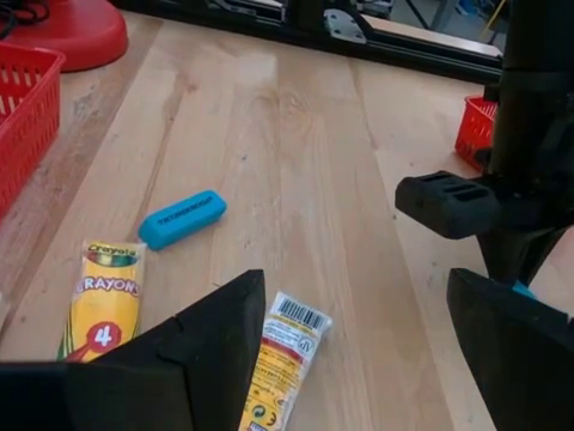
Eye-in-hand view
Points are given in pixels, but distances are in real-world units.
est. distance the spot at (561, 217) to the spot at (361, 374) = 155 mm
the spot at (361, 374) distance from lens = 218 mm
the spot at (561, 217) depth = 225 mm
